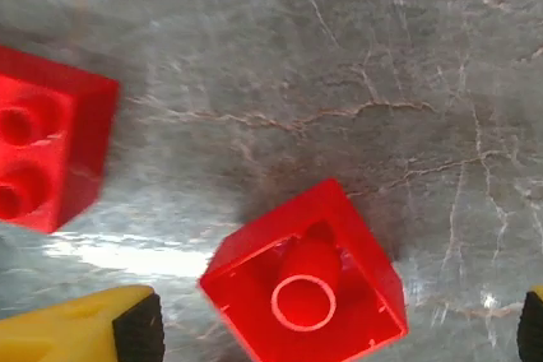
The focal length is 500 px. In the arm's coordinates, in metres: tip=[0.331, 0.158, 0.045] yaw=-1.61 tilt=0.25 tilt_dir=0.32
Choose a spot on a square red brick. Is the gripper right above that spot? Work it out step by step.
Square red brick: pixel (305, 301)
Spot straight below the gripper: (342, 288)
Error right in the picture: about -0.009 m
Error up in the picture: about -0.004 m
Picture right, in the arm's axes = (cos(yaw), sin(yaw)) = (cos(-1.61), sin(-1.61)) = (-0.039, -0.999)
Picture up, in the arm's axes = (-sin(yaw), cos(yaw)) = (0.999, -0.039)
Move = error right * picture right + error up * picture up = -0.009 * (-0.039, -0.999) + (-0.004) * (0.999, -0.039) = (-0.004, 0.009) m
New position = tip + move = (0.331, 0.158) + (-0.004, 0.009) = (0.327, 0.167) m
Distance to move = sqrt((-0.004)^2 + 0.009^2) = 0.010 m
Lined up (within 0.02 m)? 0.010 < 0.02, so yes
